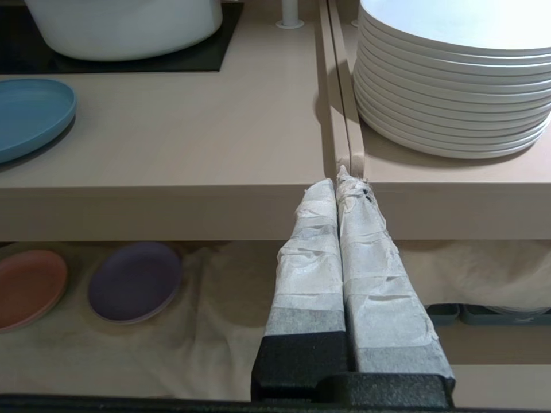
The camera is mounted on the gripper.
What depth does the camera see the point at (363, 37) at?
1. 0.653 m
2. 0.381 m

2

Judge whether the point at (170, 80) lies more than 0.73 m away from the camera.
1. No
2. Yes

1

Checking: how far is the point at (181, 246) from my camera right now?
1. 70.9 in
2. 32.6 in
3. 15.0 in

2

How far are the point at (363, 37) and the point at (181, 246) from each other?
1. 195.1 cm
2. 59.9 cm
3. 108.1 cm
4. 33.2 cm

2

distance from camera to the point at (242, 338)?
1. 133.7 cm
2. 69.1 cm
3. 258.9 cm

2

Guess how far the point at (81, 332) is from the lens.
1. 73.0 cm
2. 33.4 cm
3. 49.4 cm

1

